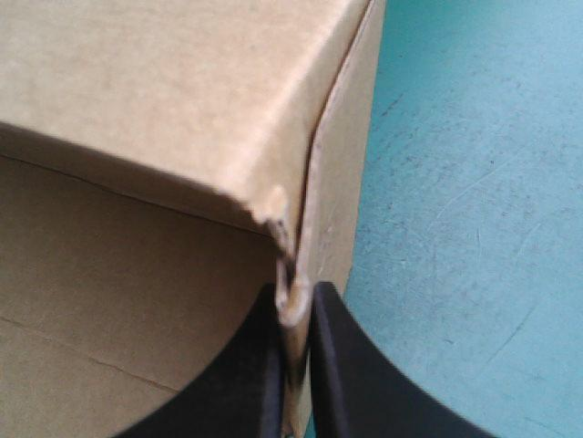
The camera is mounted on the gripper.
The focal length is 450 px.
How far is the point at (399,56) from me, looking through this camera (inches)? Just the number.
13.6
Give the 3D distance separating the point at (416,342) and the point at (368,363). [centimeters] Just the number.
17.8
